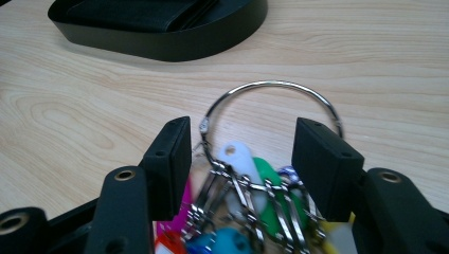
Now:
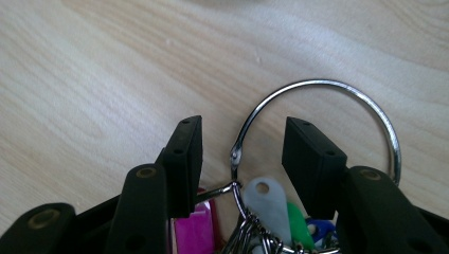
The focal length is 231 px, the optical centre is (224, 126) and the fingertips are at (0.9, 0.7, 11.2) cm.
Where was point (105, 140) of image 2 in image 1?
[114, 149]
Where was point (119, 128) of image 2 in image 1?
[126, 140]
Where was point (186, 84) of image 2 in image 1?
[174, 106]
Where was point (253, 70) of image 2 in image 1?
[218, 91]
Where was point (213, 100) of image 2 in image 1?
[192, 110]
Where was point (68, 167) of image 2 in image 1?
[81, 173]
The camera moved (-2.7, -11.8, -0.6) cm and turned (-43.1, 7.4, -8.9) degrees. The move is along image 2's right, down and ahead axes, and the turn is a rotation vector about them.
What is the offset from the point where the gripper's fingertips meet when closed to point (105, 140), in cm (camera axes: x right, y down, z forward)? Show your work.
In image 1: (114, 149)
Lens distortion: small
Without the rotation = (114, 149) rotated by (43.1, -7.4, 8.9) degrees = (46, -90)
Disparity in y = -90 - 140 = -230 px
Pixels from centre = -90 - 126 = -216 px
Depth = (focal length * move down - pixels from centre * move ahead) / disparity = (231 * (-11.8) - (-216) * (-0.6)) / (-230) = (-2725.8 - 129.6) / (-230) = -2855.4 / (-230) = 12.4 cm
Right of the camera = (x - centre x) * depth / focal length = (105 - 224) * 12.4 / 231 = -6.4 cm
Down from the camera = (y - centre y) * depth / focal length = (140 - 126) * 12.4 / 231 = 0.8 cm
Offset = (right, down, depth) - fingertips = (-6.4, 0.8, 12.4) - (0.9, 0.7, 11.2) = (-7.3, 0.1, 1.2) cm
Between the fingers? no
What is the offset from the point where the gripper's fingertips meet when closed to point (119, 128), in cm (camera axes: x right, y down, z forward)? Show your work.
In image 1: (126, 140)
Lens distortion: small
Without the rotation = (126, 140) rotated by (43.1, -7.4, 8.9) degrees = (61, -103)
Disparity in y = -103 - 128 = -231 px
Pixels from centre = -103 - 126 = -229 px
Depth = (focal length * move down - pixels from centre * move ahead) / disparity = (231 * (-11.8) - (-229) * (-0.6)) / (-231) = (-2725.8 - 137.4) / (-231) = -2863.2 / (-231) = 12.4 cm
Right of the camera = (x - centre x) * depth / focal length = (119 - 224) * 12.4 / 231 = -5.6 cm
Down from the camera = (y - centre y) * depth / focal length = (128 - 126) * 12.4 / 231 = 0.1 cm
Offset = (right, down, depth) - fingertips = (-5.6, 0.1, 12.4) - (0.9, 0.7, 11.2) = (-6.5, -0.6, 1.2) cm
Between the fingers? no
